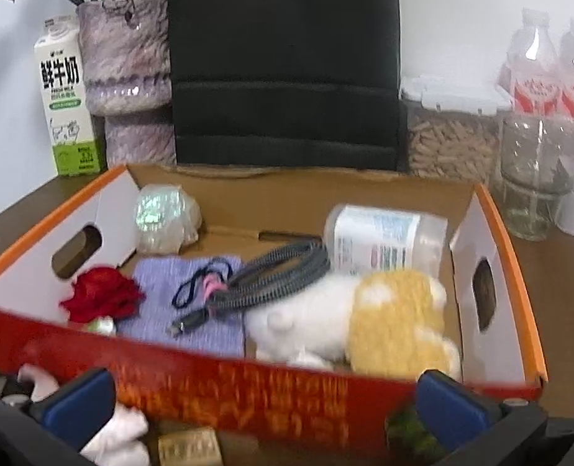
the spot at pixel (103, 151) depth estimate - 0.632 m
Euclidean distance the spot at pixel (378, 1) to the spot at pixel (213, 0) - 0.178 m
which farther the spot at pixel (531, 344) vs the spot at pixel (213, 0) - the spot at pixel (213, 0)
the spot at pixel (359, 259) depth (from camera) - 0.319 m
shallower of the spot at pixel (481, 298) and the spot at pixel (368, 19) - the spot at pixel (481, 298)
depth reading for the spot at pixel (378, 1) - 0.405 m
